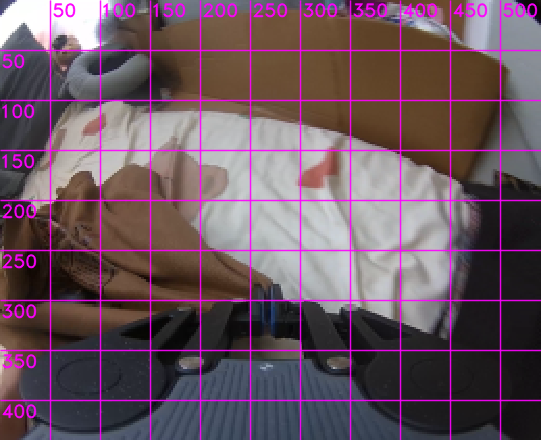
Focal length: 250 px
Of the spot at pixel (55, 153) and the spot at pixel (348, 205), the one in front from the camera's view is the spot at pixel (348, 205).
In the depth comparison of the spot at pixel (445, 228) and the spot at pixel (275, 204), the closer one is the spot at pixel (445, 228).
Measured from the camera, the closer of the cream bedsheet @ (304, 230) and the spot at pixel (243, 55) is the cream bedsheet @ (304, 230).
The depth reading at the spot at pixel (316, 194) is 12.0 inches.
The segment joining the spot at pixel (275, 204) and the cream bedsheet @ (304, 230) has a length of 2.1 inches.
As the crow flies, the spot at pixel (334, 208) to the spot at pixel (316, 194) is 1.3 inches.
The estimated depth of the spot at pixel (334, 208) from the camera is 11.1 inches.
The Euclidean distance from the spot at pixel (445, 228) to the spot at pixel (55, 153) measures 33.7 inches.
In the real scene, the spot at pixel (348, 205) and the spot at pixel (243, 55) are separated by 14.0 inches, point to point.
